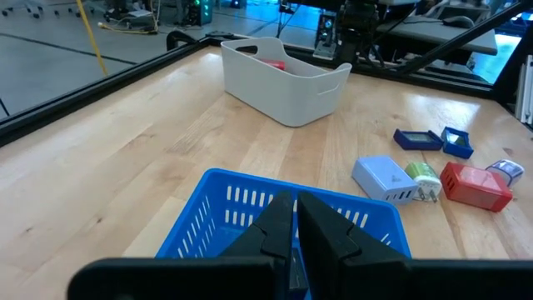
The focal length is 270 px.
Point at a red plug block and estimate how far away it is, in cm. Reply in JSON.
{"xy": [475, 187], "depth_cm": 30.5}
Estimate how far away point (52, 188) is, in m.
0.265
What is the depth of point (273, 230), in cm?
7.1
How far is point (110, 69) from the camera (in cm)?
277.9
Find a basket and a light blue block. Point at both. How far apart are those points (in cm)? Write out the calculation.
Basket: pixel (293, 94), depth ~ 37.5 cm
Light blue block: pixel (387, 184), depth ~ 28.9 cm
Offset in the image plane ~ 14.8 cm
Depth offset = 37.5 - 28.9 = 8.6 cm
Straight-line distance = sqrt(offset in the image plane**2 + depth offset**2) = sqrt(14.8**2 + 8.6**2) = 17.1 cm
